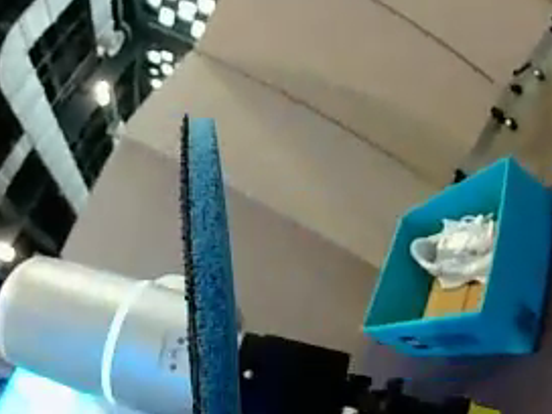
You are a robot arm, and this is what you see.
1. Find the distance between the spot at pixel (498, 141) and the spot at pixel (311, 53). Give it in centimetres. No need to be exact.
Estimated: 130 cm.
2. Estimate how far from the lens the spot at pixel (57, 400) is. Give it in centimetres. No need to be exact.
Estimated at 160 cm.
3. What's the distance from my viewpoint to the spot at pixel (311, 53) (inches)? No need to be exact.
Maybe 94 in.
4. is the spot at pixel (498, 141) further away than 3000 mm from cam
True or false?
False
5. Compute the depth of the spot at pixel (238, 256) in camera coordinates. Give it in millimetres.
2013 mm, roughly.
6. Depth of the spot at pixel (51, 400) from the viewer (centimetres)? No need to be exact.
159 cm.
